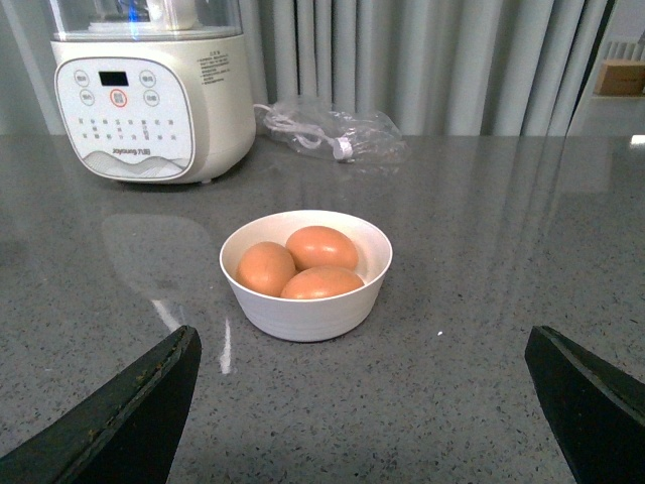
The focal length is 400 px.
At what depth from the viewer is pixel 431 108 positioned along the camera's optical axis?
0.705m

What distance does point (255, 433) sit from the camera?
209 mm

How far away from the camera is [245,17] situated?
61.4 centimetres

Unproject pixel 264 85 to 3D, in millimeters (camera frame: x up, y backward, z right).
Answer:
(278, -686, -101)

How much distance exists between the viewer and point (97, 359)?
25.4cm

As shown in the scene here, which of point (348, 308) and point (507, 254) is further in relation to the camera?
point (507, 254)

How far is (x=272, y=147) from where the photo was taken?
0.648 m

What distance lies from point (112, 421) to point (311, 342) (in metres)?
0.203

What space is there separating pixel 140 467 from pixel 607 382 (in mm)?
91

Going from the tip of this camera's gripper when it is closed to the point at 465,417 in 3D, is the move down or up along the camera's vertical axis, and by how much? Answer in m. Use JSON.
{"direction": "down", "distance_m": 0.069}

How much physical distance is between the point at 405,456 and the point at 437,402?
0.039 m

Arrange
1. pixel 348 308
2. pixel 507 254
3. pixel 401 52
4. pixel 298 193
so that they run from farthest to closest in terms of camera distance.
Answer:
pixel 401 52 > pixel 298 193 > pixel 507 254 > pixel 348 308

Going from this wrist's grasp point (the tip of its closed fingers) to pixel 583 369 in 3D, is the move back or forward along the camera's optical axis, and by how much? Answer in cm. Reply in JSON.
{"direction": "back", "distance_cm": 2.1}

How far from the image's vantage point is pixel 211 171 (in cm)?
48.6

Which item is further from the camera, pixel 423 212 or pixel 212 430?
pixel 423 212

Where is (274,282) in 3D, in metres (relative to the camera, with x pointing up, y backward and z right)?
(-0.024, -0.266, -0.032)

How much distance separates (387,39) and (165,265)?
525 millimetres

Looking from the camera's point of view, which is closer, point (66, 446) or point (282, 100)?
point (66, 446)

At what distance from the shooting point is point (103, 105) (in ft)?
1.388

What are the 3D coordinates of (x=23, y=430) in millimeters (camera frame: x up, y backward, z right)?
(-98, -212, -160)

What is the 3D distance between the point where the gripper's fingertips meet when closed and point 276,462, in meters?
0.130

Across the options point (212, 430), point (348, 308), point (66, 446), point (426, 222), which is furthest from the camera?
point (426, 222)

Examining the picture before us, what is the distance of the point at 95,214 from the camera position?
1.448 feet

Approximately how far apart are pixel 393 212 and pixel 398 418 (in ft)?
0.851

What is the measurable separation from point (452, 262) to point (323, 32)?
458 mm

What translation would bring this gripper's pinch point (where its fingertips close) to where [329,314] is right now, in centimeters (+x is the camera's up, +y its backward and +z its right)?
(-1.8, -14.0, -0.5)

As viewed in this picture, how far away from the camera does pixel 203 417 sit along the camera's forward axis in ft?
0.713
